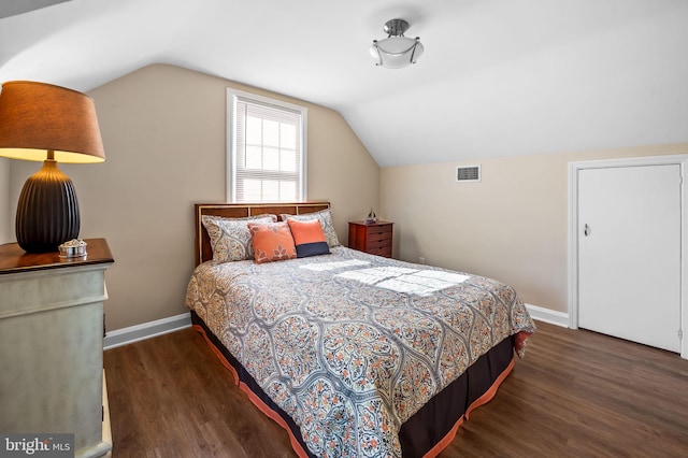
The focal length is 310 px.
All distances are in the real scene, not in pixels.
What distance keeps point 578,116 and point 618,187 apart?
72 cm

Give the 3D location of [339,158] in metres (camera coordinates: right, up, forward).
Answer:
(-0.07, 0.96, 4.23)

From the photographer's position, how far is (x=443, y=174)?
402 cm

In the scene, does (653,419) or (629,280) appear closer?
(653,419)

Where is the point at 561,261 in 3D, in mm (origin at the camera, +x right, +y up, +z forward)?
(2156, -325, 3082)

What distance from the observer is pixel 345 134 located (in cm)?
430

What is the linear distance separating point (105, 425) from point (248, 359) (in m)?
0.69

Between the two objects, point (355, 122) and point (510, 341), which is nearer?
point (510, 341)

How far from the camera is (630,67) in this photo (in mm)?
2238

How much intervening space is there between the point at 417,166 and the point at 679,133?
246 cm

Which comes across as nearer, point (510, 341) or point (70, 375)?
point (70, 375)

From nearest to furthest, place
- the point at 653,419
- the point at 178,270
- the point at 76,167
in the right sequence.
the point at 653,419 < the point at 76,167 < the point at 178,270

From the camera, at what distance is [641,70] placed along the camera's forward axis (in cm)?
223

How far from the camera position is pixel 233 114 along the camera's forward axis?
10.6ft

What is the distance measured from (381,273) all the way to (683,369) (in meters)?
2.33

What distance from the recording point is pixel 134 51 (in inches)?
83.6

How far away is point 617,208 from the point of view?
2.77m

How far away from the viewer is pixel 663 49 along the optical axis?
2.07 m

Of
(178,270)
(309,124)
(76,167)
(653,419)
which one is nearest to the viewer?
(653,419)

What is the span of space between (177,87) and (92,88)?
65cm

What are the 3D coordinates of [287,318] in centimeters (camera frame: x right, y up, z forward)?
(-30, -47, 163)

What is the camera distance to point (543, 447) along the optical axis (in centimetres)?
156

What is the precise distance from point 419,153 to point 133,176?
3194 millimetres
